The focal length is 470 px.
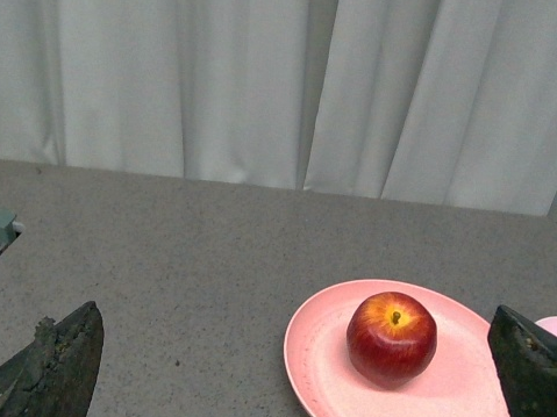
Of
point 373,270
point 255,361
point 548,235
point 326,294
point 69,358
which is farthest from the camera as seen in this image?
point 548,235

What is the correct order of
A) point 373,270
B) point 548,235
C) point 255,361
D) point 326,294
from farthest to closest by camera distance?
point 548,235
point 373,270
point 326,294
point 255,361

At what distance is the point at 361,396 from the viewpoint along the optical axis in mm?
417

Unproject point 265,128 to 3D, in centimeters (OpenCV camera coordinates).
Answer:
(-2.1, -12.3, 72.7)

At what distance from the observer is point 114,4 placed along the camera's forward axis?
65.2 centimetres

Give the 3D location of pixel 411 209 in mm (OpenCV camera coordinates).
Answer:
(207, 3, 744)

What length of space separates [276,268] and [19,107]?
51.2 cm

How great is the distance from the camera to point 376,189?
2.518 feet

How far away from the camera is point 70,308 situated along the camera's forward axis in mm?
488

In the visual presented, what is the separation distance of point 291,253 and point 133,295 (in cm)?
20.9

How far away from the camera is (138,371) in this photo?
42.5 centimetres

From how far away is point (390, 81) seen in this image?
68.2 cm

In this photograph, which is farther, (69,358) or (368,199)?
(368,199)

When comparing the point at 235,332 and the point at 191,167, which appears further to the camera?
the point at 191,167

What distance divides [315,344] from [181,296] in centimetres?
16.2

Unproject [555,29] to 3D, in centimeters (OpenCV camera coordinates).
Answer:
(35.5, -22.9, 62.9)

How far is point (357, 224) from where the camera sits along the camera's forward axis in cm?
69.0

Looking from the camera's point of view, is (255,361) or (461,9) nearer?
(255,361)

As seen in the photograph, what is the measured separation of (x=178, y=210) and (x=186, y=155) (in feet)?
0.41

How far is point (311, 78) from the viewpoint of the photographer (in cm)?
69.8

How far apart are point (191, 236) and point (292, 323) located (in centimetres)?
22.8

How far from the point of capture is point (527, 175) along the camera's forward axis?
731 millimetres

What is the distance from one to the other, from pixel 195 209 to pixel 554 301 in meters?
0.48
